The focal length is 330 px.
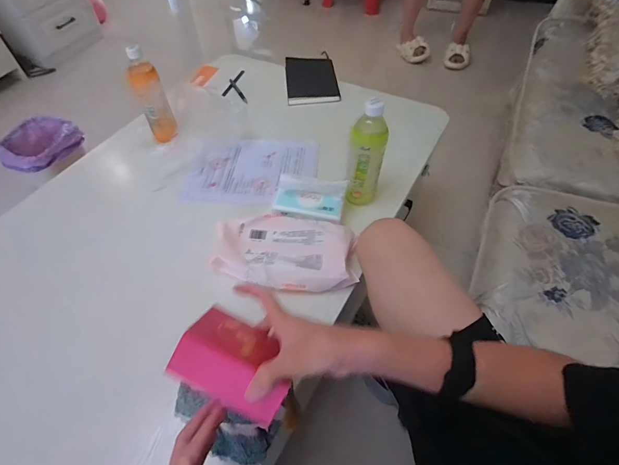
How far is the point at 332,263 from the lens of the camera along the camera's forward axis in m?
0.570

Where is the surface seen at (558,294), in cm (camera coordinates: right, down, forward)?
(42.0, 10.8, 60.0)

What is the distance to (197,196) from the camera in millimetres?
742

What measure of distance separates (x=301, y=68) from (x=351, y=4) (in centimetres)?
169.1

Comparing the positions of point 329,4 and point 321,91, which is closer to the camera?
point 321,91

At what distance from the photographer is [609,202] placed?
0.740 meters

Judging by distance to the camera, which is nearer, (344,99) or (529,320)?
(529,320)

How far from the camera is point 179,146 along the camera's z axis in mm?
796

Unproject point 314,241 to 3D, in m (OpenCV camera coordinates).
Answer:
(0.007, 0.017, 0.605)

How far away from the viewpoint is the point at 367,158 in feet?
2.022

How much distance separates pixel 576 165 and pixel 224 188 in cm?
77.7

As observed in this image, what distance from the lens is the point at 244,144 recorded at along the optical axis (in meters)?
0.819

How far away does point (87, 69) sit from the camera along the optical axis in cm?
193.6

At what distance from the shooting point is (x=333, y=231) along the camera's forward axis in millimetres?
605

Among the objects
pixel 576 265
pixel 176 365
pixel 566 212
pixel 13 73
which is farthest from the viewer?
pixel 13 73

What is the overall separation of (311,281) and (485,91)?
1.890 m

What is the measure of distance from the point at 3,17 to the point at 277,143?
1919 mm

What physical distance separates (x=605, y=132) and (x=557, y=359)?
2.598ft

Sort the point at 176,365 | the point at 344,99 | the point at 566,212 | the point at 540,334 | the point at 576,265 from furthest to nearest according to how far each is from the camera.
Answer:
the point at 344,99, the point at 566,212, the point at 576,265, the point at 540,334, the point at 176,365

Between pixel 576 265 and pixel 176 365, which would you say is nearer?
pixel 176 365

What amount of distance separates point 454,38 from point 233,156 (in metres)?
1.565

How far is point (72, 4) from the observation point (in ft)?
5.762

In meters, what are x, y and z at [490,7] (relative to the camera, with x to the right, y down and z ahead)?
(1.016, -1.275, 2.075)
